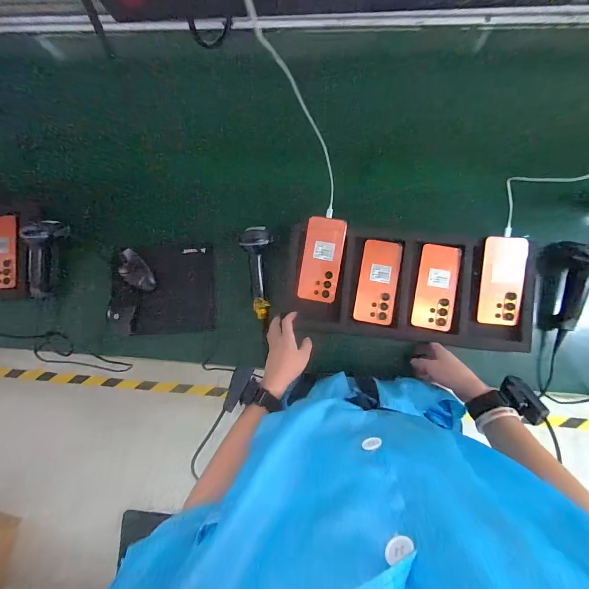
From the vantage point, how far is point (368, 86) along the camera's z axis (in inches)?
20.82

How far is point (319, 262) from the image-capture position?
2.074ft

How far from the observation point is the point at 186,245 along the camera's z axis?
26.70 inches

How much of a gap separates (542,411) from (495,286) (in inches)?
9.84

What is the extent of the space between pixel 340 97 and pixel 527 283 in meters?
0.495

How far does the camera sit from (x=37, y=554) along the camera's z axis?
139.5cm

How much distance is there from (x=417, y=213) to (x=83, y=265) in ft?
2.408

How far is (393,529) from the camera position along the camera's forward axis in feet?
0.701

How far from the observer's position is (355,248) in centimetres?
63.2

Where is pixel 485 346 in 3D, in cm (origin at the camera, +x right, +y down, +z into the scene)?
(37.7, 10.2, 60.8)

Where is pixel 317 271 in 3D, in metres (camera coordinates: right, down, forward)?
(0.047, -0.047, 0.633)

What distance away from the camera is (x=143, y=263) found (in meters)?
0.671

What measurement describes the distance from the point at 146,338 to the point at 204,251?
0.224 metres

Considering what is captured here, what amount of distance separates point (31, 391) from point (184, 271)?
4.398 ft

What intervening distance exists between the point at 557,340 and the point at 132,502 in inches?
73.75

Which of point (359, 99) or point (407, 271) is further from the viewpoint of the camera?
point (407, 271)

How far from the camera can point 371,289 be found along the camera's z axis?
63.2 cm

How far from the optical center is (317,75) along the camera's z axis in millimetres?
520

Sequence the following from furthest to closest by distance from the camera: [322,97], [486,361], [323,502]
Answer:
[486,361]
[322,97]
[323,502]

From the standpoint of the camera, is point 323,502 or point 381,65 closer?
point 323,502

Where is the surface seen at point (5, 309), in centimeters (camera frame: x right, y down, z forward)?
(-66.0, 3.4, 70.5)

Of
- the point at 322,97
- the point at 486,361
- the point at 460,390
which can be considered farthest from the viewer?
the point at 486,361

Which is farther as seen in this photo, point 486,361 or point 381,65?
point 486,361
